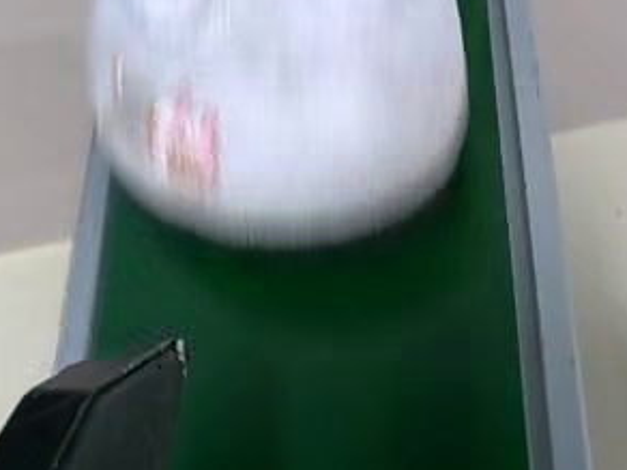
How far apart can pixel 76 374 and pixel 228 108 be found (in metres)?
0.065

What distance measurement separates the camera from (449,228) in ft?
0.447

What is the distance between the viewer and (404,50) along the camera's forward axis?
141mm

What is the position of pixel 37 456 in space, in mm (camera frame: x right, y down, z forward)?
(-22, 18, 70)

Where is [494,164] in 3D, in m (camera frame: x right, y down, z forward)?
(0.030, -0.012, 0.140)

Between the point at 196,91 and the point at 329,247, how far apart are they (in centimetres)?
3.3

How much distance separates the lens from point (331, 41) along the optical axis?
0.456 feet

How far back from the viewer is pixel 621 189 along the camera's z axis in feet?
0.673

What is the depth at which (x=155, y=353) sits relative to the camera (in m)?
0.096

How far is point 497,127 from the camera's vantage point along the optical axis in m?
0.144

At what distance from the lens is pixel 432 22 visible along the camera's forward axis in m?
0.144

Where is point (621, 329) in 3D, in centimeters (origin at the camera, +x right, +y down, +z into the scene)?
(6.9, 2.1, 18.5)

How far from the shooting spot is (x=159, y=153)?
5.63 inches

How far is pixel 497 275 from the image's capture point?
0.130m
